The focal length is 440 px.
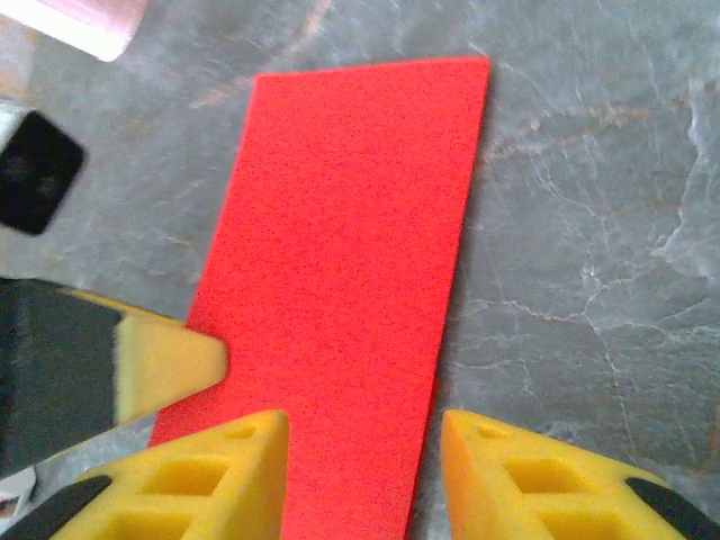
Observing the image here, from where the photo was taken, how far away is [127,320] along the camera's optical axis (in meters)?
0.14

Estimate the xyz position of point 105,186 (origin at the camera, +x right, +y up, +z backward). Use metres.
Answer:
(-0.190, 0.059, -0.320)

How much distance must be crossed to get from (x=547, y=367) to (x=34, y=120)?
0.19 meters

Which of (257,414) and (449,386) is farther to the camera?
(449,386)

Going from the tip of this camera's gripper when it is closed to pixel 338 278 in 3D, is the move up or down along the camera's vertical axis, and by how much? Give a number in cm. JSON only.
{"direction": "up", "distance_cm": 3.1}

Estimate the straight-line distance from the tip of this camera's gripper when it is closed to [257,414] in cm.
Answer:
2.3

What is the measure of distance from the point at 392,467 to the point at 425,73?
0.438ft

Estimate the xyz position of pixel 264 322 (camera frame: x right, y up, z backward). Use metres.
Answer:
(-0.037, -0.021, -0.163)

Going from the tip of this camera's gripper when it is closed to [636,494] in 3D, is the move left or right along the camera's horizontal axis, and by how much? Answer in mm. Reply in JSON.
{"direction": "right", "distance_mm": 37}

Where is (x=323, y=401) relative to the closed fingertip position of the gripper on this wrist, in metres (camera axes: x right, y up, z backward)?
(-0.015, -0.011, -0.058)

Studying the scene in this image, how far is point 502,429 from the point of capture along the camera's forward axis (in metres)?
0.08

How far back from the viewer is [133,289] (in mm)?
275

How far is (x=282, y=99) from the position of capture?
18.0 centimetres

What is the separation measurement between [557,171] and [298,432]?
0.392 feet

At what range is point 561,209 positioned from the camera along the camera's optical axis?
0.13 m

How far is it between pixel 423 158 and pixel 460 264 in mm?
38

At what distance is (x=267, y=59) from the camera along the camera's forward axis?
219 millimetres

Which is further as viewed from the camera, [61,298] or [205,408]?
[205,408]

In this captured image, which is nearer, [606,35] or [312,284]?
[606,35]

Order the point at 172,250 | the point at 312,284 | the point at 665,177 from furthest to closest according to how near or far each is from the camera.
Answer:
the point at 172,250 > the point at 312,284 > the point at 665,177

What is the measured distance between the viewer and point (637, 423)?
109 mm

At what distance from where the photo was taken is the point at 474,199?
0.14 meters

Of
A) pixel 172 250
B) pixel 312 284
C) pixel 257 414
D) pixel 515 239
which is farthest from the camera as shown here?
pixel 172 250

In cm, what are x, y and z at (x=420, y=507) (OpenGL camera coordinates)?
(1.8, -7.8, -14.2)

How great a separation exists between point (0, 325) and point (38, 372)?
2.1 centimetres

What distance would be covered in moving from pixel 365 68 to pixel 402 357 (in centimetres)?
10.8

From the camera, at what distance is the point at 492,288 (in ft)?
0.45
